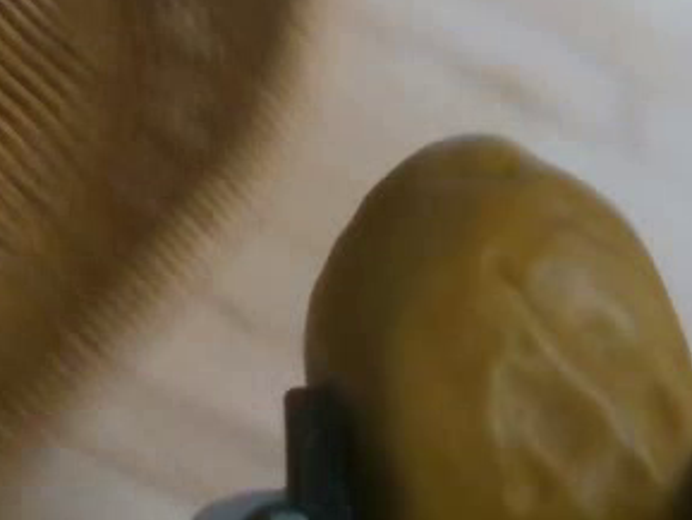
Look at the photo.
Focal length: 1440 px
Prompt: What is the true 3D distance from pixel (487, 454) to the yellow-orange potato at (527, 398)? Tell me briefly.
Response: Estimated: 8 millimeters.

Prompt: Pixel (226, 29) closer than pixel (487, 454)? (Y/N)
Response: N.

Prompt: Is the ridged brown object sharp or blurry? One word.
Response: Blurry

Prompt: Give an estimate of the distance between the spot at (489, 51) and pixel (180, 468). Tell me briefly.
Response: ~149 millimeters

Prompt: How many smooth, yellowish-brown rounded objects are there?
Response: There is one.

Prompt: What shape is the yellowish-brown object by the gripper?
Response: It is a rounded oval.

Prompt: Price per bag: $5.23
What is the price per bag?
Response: The price per bag is $5.23.

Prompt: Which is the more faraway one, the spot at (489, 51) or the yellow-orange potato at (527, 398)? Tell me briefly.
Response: Looks like the spot at (489, 51).

